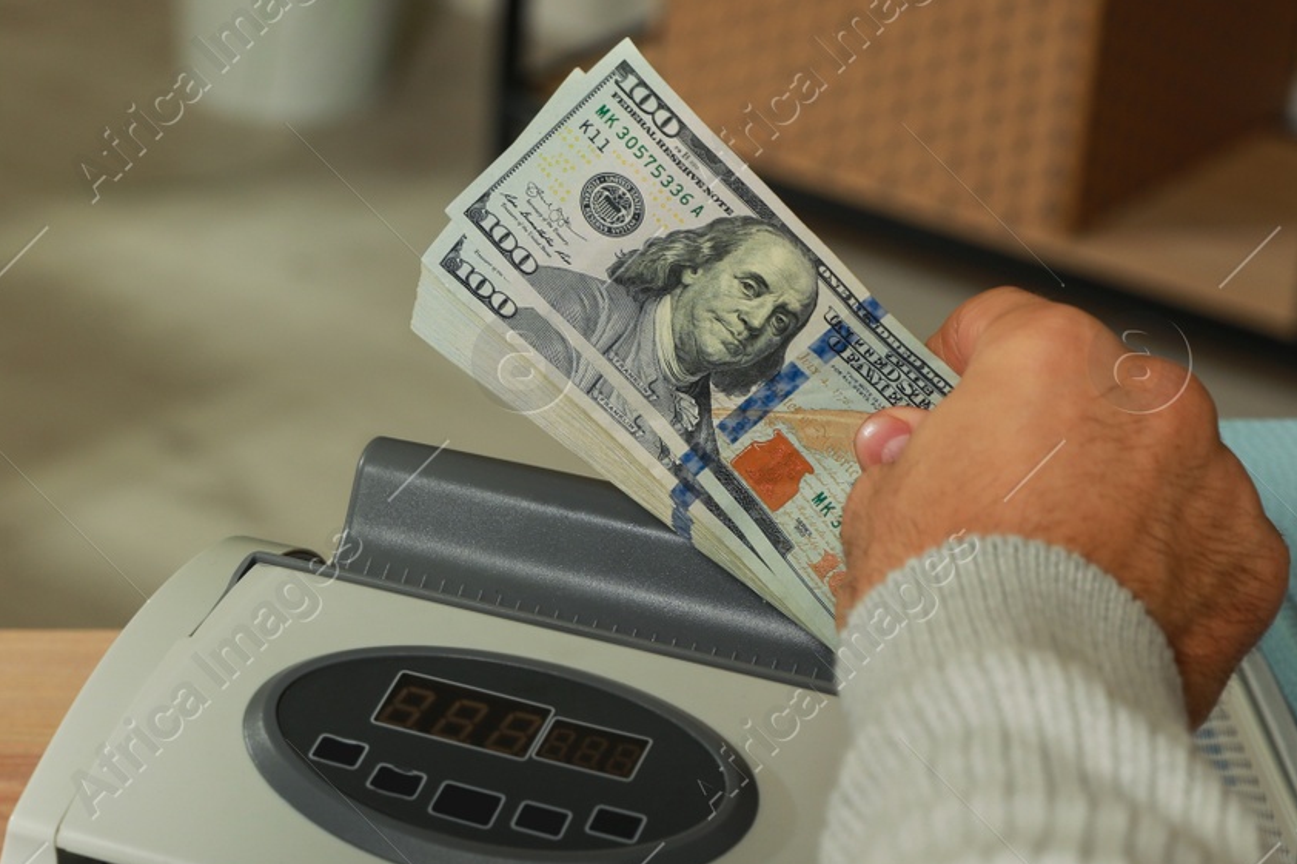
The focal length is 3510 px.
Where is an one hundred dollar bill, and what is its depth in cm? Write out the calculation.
Location: (690, 308)
Opposite edges: (532, 125), (847, 495)
Span in the image = sqrt((847 - 532)^2 + (495 - 125)^2) = 486 px
Actual span ≈ 12.7 cm
Distance from the camera = focal length * actual span / span in the image = 3510 * 12.7 / 486 = 91.7 cm
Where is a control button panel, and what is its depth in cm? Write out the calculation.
Location: (498, 769)
Opposite edges: (247, 724), (754, 813)
Span in the image = sqrt((754 - 247)^2 + (813 - 724)^2) = 515 px
Actual span ≈ 12.3 cm
Distance from the camera = focal length * actual span / span in the image = 3510 * 12.3 / 515 = 83.8 cm
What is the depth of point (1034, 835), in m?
0.654
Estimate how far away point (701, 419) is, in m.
0.903
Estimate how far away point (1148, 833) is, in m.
0.657
